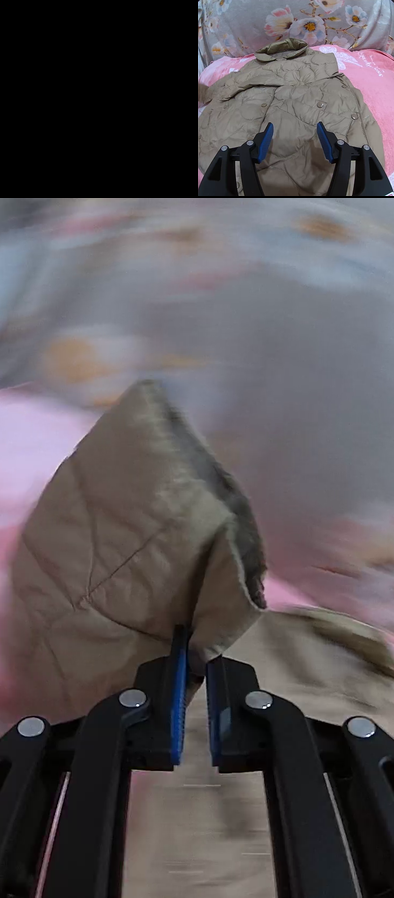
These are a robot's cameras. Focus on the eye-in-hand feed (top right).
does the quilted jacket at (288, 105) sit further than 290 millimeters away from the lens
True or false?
false
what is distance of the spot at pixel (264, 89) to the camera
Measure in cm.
~24.2 centimeters
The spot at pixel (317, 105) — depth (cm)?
~17.3 centimeters
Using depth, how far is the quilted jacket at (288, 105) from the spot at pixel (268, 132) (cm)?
~9.2 centimeters
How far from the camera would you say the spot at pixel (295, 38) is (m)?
~0.365 meters
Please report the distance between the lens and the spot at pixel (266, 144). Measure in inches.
~3.3 inches
